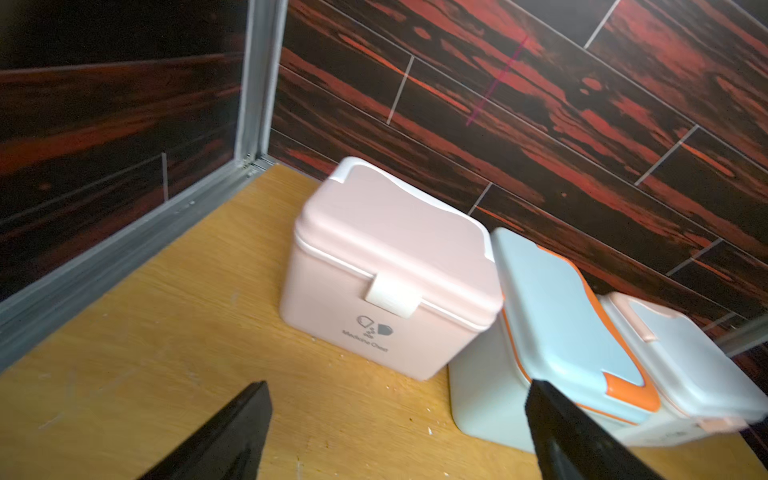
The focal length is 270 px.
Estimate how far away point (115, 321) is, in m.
0.254
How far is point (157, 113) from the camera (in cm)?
35.0
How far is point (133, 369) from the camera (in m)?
0.235
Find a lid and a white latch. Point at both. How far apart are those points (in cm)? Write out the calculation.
Lid: pixel (572, 351), depth ≈ 25.0 cm
White latch: pixel (390, 294), depth ≈ 24.6 cm
Offset across the image ≈ 17.6 cm
Depth offset = 25.0 - 24.6 = 0.4 cm
Total distance = √(offset across the image² + depth offset²) = √(17.6² + 0.4²) = 17.6 cm
